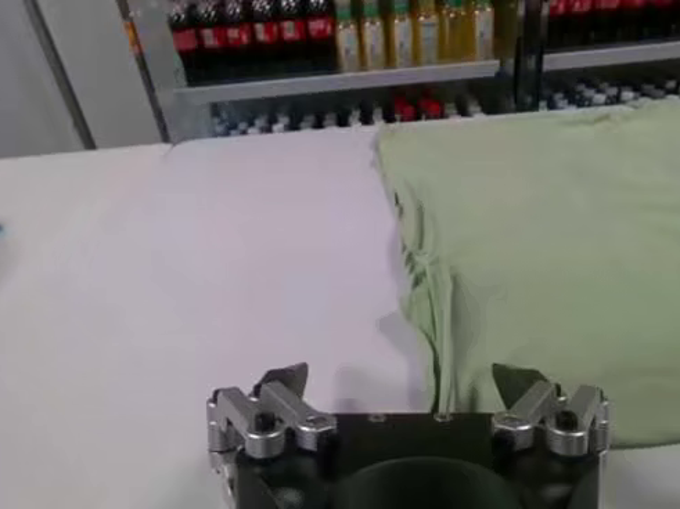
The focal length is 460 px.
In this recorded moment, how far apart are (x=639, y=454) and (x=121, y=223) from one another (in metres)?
0.460

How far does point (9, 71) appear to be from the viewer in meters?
1.888

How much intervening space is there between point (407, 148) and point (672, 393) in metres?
0.388

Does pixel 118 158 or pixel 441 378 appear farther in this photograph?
pixel 118 158

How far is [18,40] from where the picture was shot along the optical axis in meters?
1.823

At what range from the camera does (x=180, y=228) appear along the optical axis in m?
0.441

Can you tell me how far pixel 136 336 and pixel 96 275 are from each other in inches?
4.04

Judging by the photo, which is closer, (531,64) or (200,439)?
(200,439)

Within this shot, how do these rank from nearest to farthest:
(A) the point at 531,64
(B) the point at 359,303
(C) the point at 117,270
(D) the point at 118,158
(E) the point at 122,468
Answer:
(E) the point at 122,468, (B) the point at 359,303, (C) the point at 117,270, (D) the point at 118,158, (A) the point at 531,64

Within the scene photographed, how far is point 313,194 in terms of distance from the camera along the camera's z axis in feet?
1.548

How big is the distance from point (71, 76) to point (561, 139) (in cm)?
201.9

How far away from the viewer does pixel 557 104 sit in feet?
4.347

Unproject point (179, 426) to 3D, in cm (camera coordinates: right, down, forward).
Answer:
(-8.7, 9.4, 25.3)

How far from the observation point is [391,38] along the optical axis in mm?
1211

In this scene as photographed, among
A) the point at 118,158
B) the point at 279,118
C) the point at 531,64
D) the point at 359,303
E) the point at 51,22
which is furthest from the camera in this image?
the point at 51,22

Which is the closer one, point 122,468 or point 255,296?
point 122,468

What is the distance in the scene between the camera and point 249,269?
1.220ft

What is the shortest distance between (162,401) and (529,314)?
0.756 feet

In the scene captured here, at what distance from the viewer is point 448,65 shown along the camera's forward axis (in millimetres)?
1207

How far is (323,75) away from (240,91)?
0.231 metres

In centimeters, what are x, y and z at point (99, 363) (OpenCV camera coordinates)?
(-15.4, 7.0, 30.3)

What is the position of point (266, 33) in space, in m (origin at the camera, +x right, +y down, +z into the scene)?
(-0.189, -0.574, 1.210)

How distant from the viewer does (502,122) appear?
1.903ft
